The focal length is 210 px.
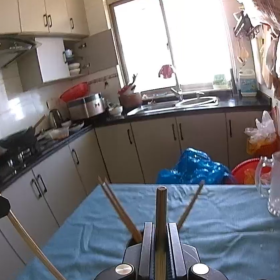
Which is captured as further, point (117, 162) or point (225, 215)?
point (117, 162)

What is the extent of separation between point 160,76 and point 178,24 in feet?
2.068

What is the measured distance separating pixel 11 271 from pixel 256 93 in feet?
7.282

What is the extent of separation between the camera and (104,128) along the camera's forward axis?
174.8 centimetres

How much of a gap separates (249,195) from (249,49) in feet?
4.820

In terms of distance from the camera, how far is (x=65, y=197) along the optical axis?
1.377m

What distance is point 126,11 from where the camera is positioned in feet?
6.371

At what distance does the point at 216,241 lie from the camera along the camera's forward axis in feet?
1.294

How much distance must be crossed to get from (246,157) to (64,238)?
135.2 cm

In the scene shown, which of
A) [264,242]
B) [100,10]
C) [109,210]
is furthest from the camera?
[100,10]

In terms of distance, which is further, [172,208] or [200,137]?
[200,137]

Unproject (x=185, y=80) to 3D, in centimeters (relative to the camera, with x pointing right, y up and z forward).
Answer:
(44.2, 60.9, 198.3)

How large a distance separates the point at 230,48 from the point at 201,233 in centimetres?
174.0

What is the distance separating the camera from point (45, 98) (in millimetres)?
1944

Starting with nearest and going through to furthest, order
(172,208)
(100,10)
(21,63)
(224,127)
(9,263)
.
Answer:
1. (172,208)
2. (9,263)
3. (224,127)
4. (21,63)
5. (100,10)

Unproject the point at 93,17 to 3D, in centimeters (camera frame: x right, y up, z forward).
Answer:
(-53.4, 138.2, 196.3)

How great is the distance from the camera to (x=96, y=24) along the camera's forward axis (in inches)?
78.08

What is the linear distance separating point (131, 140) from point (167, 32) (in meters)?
1.158

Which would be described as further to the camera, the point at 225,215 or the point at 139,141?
the point at 139,141

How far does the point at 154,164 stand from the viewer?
170.4cm

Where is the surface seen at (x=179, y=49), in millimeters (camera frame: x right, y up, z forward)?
(374, 923, 1902)

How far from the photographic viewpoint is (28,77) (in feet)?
5.238

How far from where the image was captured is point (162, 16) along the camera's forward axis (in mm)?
1838
